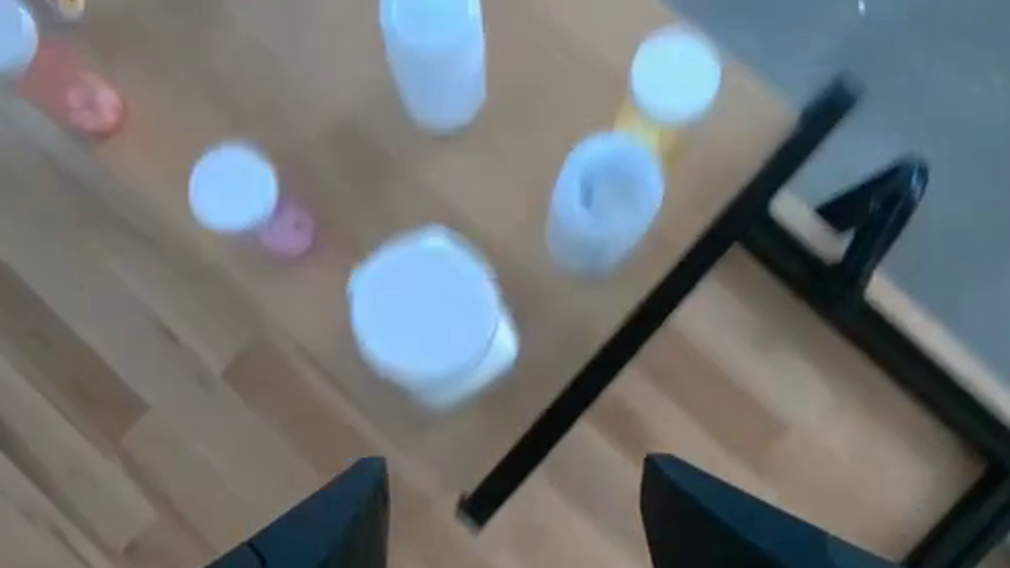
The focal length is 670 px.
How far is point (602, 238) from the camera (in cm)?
21.6
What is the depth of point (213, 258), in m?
0.264
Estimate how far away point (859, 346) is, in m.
0.392
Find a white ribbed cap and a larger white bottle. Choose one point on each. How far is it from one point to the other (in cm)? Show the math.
White ribbed cap: at (675, 64), depth ~ 19.7 cm
Larger white bottle: at (434, 31), depth ~ 20.2 cm
Offset in the image plane ~ 7.3 cm
Depth offset = 20.2 - 19.7 = 0.5 cm
Total distance = sqrt(offset in the image plane**2 + depth offset**2) = sqrt(7.3**2 + 0.5**2) = 7.3 cm
